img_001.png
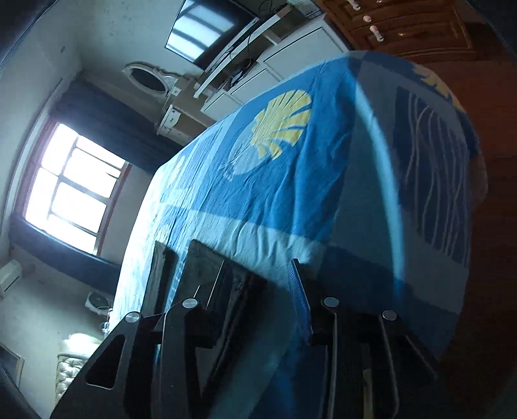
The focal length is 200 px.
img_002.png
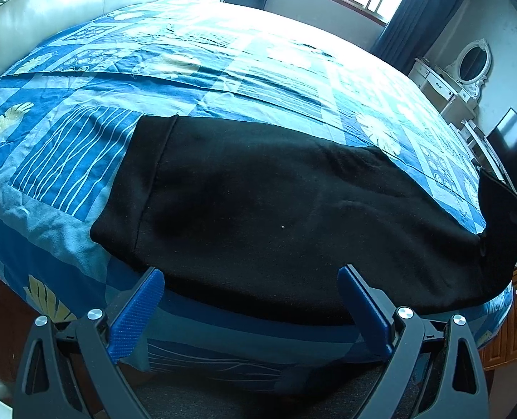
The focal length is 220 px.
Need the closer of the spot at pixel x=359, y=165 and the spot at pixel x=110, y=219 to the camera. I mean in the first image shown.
spot at pixel x=359, y=165
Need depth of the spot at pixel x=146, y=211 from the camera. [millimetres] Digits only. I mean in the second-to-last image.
1014
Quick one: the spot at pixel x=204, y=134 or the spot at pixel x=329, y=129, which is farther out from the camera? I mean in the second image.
spot at pixel x=329, y=129
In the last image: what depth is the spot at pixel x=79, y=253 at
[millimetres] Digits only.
135
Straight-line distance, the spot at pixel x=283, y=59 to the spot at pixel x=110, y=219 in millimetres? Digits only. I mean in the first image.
3000
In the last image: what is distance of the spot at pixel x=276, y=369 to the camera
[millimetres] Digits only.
192
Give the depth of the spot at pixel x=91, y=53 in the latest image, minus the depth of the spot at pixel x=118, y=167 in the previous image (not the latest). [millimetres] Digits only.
-2178
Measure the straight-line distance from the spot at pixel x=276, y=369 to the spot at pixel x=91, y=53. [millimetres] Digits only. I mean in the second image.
684
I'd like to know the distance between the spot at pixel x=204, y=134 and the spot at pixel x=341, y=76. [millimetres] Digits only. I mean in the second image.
529
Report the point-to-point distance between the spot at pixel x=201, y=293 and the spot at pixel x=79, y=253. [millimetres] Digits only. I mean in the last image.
112
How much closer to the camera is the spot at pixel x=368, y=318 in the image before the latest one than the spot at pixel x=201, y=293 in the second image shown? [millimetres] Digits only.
72
